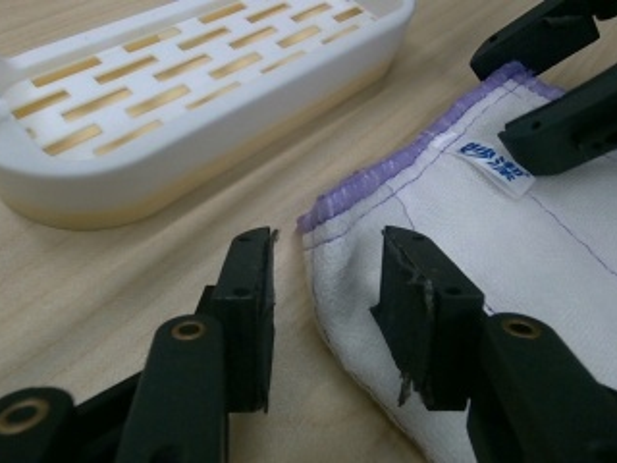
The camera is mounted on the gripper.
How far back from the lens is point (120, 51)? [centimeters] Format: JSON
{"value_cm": 13.9}

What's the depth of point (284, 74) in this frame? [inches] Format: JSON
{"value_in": 5.1}

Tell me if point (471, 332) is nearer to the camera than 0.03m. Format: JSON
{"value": false}

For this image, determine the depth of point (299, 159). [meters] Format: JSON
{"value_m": 0.144}

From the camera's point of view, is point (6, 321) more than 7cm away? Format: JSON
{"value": true}

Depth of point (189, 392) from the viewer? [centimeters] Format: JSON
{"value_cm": 5.5}

